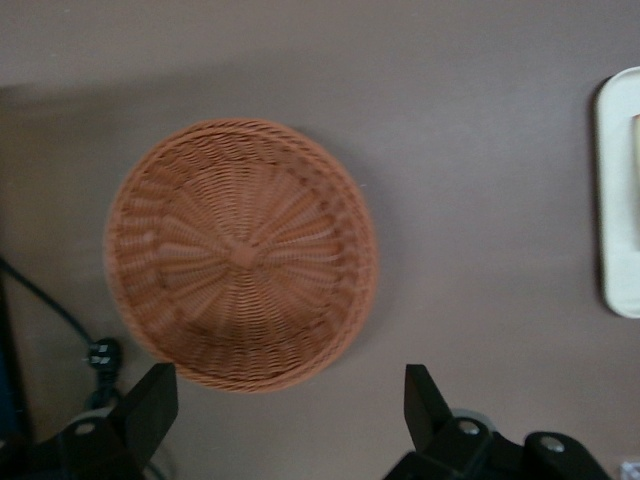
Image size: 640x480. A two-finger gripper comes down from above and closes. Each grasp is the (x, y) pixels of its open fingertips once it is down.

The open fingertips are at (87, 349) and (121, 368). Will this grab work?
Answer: Yes

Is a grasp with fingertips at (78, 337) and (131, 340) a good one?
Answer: No

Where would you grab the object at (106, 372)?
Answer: [[80, 355], [132, 356]]

